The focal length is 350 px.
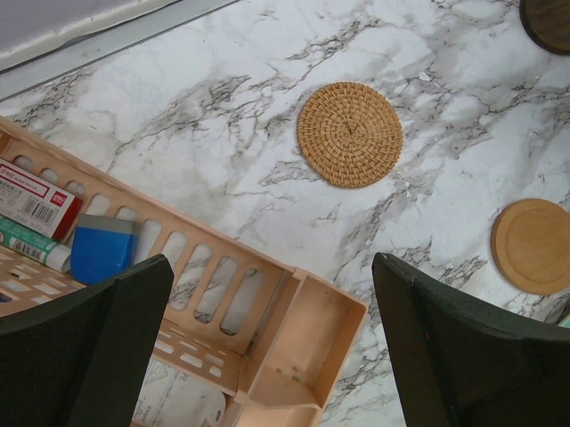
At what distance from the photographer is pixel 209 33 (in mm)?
321

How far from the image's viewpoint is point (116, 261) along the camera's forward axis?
26.5cm

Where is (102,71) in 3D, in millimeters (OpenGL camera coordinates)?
(-165, 130, -307)

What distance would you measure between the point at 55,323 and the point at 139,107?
272mm

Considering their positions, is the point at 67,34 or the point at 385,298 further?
the point at 67,34

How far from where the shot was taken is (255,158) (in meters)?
0.311

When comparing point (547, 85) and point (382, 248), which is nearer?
point (382, 248)

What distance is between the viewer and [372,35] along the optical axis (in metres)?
0.338

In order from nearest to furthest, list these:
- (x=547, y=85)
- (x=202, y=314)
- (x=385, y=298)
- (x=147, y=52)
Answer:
(x=385, y=298) < (x=202, y=314) < (x=147, y=52) < (x=547, y=85)

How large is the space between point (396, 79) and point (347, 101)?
58 mm

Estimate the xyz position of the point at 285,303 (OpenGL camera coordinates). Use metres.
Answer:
(-0.002, -0.057, -0.233)

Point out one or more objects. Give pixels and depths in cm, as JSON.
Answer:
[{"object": "woven coaster", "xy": [349, 133], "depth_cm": 31.7}, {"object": "peach organizer", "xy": [303, 347], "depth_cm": 29.5}]

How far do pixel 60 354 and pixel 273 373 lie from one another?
233mm

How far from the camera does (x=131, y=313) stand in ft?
0.364

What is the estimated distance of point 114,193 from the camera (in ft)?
0.951

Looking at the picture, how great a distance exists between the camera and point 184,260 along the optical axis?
29.2 cm

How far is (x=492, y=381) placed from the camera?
2.56 inches

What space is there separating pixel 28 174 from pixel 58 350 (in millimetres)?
256
